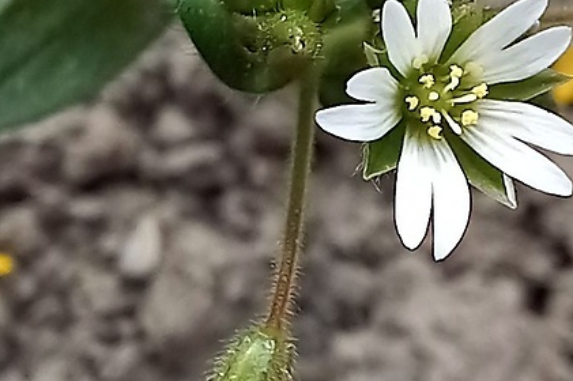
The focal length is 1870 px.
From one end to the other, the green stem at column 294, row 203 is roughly 1.4 cm.
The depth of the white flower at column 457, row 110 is 9.5 cm.
